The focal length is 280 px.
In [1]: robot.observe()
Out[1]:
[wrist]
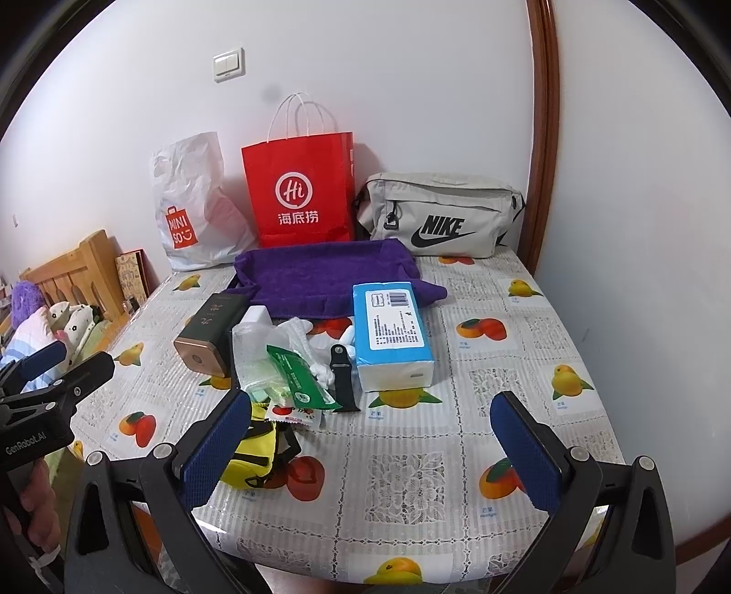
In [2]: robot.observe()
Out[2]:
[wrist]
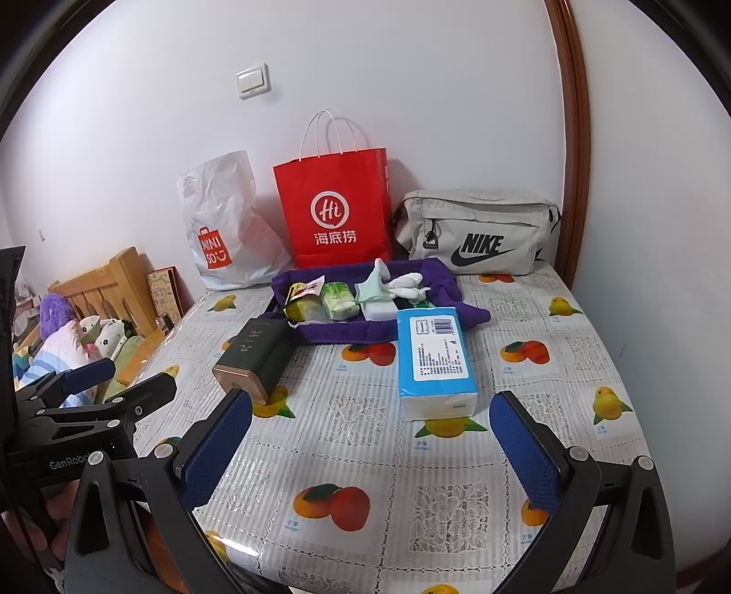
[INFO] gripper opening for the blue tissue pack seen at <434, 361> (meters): 0.09
